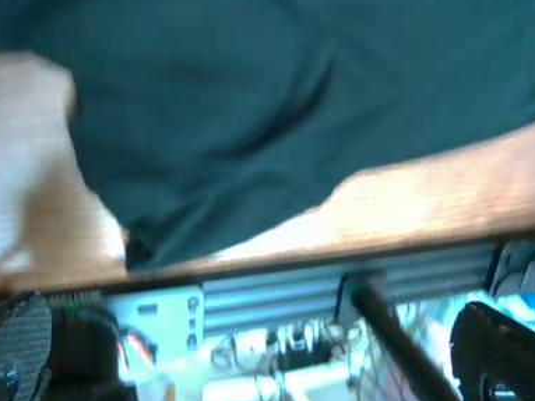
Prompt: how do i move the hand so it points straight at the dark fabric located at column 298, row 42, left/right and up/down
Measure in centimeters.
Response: To center the dark fabric on the tool axis, the gripper moves 3.2 centimetres to the right and 0.1 centimetres up.

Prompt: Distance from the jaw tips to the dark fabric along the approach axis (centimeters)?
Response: Looking down the gripper's axis, the fingertips are behind the dark fabric by 26.2 centimetres.

